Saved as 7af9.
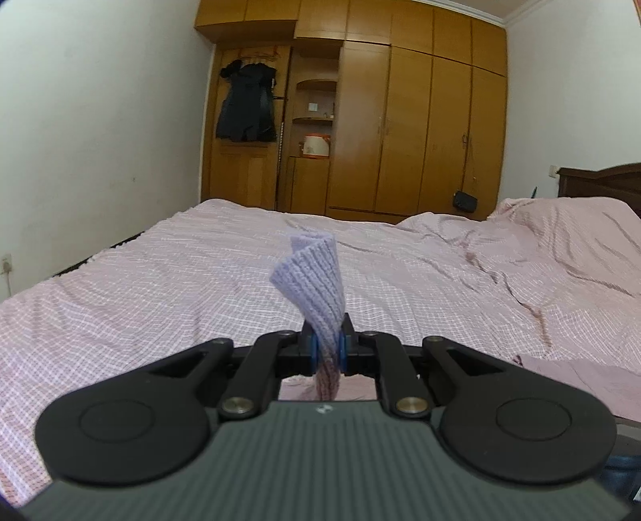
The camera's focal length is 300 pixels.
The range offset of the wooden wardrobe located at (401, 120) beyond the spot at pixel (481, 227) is 1.22 m.
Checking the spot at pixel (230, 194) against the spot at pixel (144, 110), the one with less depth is the spot at pixel (144, 110).
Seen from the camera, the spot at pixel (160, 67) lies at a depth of 2.01 m.
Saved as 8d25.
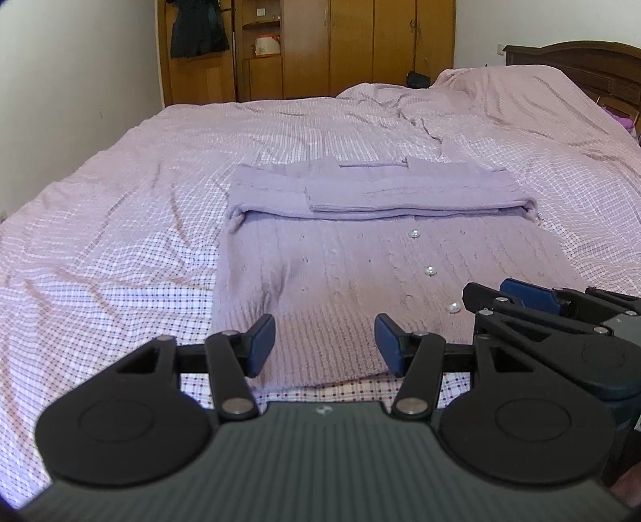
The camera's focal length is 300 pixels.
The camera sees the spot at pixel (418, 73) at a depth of 2.48 m.
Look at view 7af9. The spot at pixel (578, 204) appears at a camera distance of 1.00 m.
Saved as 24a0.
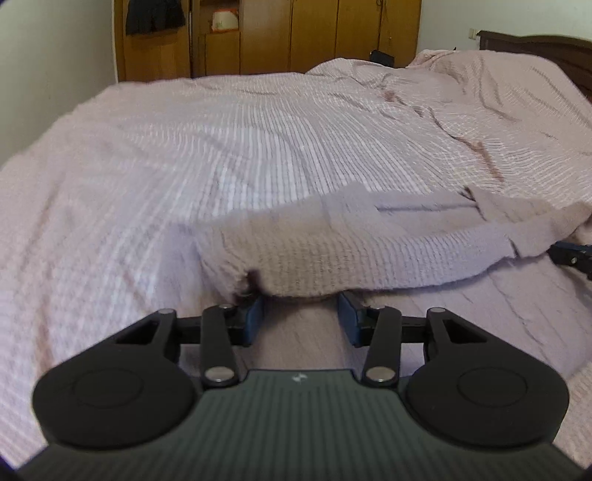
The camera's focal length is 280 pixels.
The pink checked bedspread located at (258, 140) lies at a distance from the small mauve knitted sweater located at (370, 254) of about 0.29 m.
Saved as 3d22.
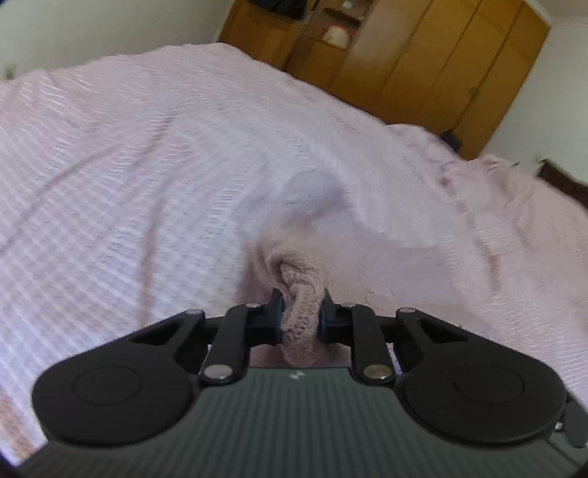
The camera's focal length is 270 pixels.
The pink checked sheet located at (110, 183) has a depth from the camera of 0.22 m.
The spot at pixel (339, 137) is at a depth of 0.67 m.
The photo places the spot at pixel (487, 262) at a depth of 0.50 m.
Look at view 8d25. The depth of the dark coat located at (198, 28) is 2.31 m.
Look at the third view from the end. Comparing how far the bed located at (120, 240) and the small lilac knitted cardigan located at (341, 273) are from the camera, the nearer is the small lilac knitted cardigan.
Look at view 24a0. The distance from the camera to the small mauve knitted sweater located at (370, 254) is 0.17 m.
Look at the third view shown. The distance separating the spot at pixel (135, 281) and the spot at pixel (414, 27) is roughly 3.04 m.
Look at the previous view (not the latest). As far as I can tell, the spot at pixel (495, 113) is 0.74 m from the camera.
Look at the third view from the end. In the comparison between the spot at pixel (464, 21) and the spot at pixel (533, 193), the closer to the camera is the spot at pixel (533, 193).
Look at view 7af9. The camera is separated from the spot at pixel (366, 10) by 2.19 m.
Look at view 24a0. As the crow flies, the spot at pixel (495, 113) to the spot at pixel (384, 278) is 0.97 m.
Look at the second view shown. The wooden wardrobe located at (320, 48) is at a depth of 2.30 m.
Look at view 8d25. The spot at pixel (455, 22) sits 2.17 m from the camera.
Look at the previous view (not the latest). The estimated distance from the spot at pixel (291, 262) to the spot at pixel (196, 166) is 0.23 m.
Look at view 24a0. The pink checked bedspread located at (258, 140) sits 0.40 m from the camera.
